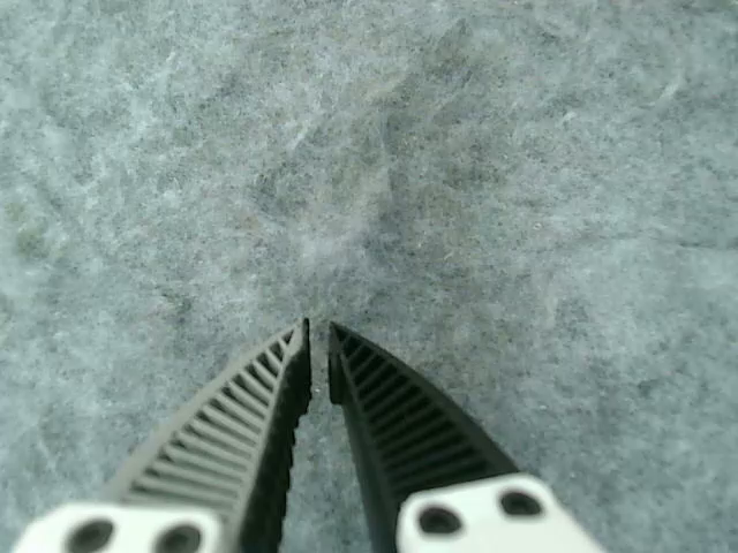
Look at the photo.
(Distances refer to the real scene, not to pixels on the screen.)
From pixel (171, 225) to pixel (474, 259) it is 86 mm.
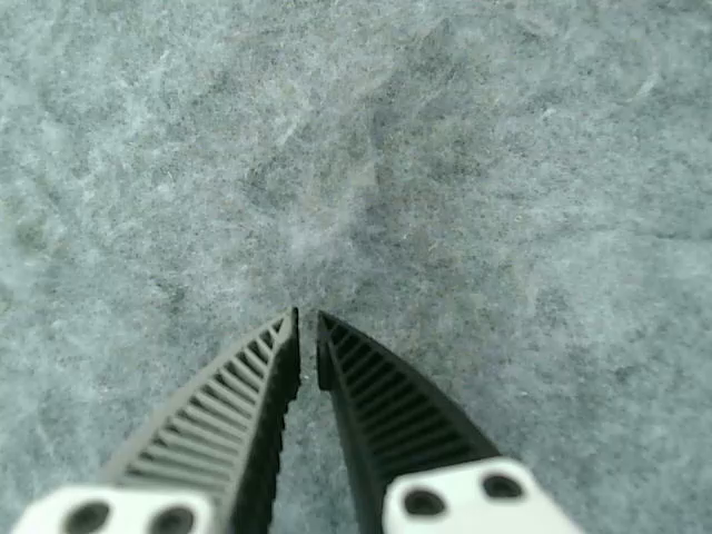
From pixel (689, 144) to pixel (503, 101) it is 57 mm.
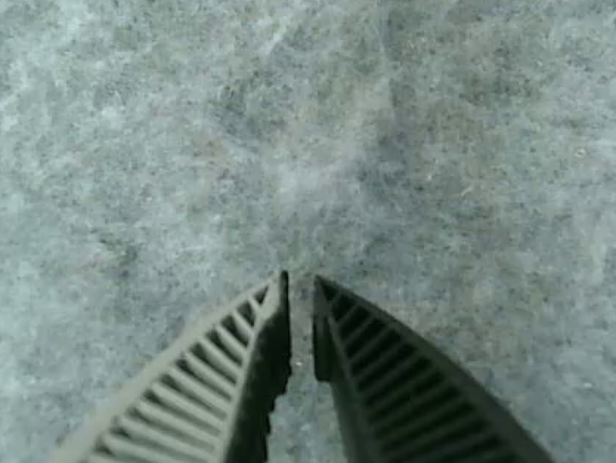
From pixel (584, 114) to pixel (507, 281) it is 42 mm.
